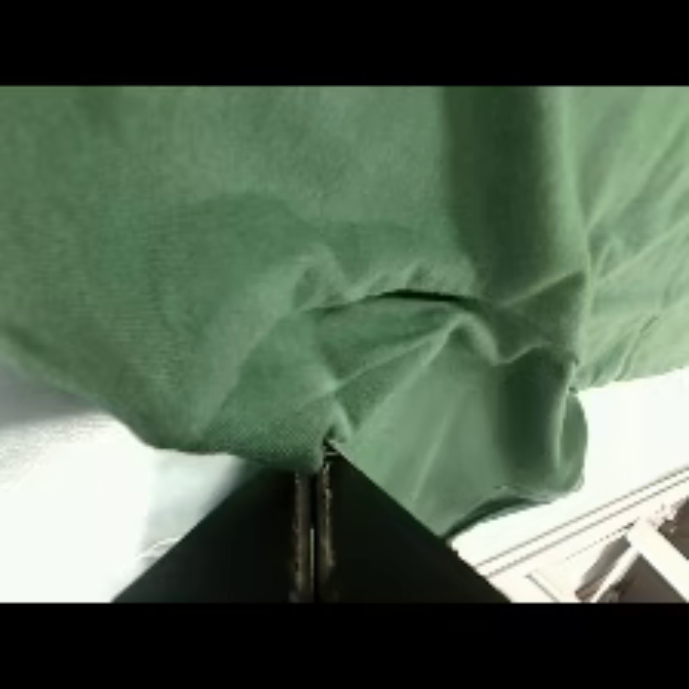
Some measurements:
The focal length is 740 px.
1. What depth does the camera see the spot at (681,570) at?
roughly 493 mm
